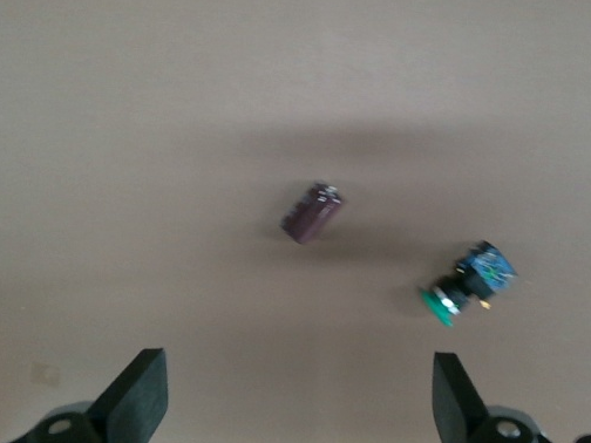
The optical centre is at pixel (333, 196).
### Estimate where the green button is relative to the camera in 3D, returning x, y, z in inches with axes x right, y down, z forward.
(4.6, 3.0, 15.5)

